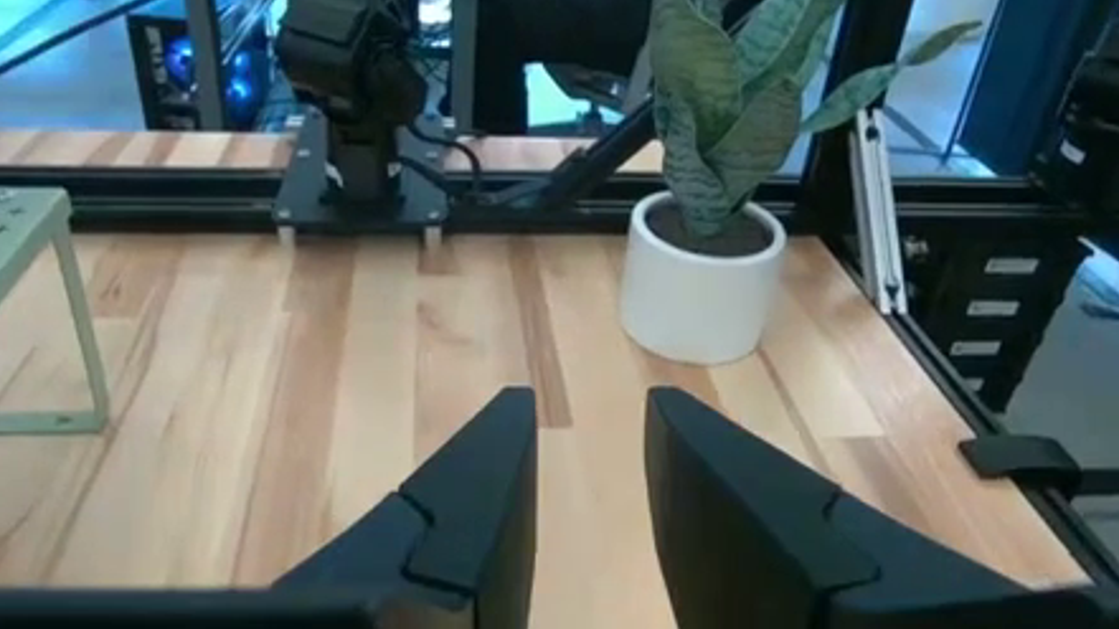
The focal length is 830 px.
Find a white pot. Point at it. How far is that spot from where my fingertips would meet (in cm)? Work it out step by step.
Where the fingertips would meet: at (596, 431), depth ≈ 11.0 cm
White pot: at (699, 300), depth ≈ 48.5 cm
Ahead = object depth - fingertip depth = 48.5 - 11.0 = 37.5 cm
Right of the fingertips ≈ 9.5 cm
Down from the fingertips ≈ -1.1 cm
Total distance = √(ahead² + right² + down²) = √(37.5² + 9.5² + (-1.1)²) = 38.7 cm
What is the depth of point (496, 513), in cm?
7.0
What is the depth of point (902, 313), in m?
0.57
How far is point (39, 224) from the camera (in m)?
0.34
